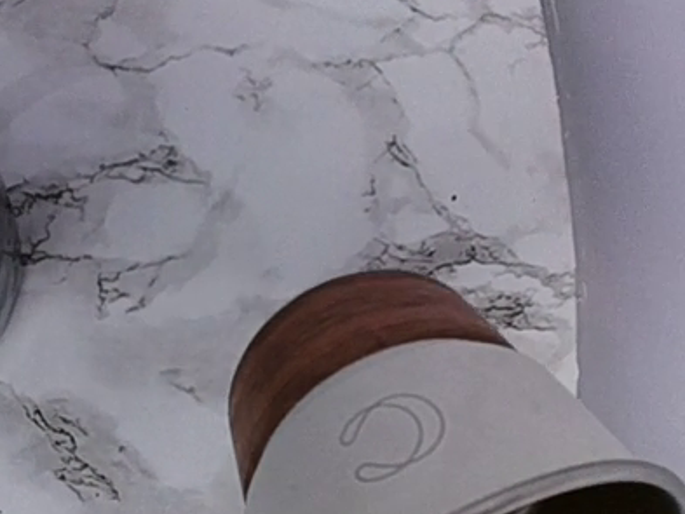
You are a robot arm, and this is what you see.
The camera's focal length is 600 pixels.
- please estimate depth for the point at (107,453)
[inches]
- 6.9 inches.
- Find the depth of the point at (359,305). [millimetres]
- 115 millimetres.
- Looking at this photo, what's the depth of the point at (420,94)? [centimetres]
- 24.3 centimetres.
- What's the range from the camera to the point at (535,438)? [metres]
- 0.078 metres.
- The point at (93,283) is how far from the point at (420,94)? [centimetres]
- 14.9 centimetres.
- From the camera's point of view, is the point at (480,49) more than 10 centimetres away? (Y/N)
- Y.
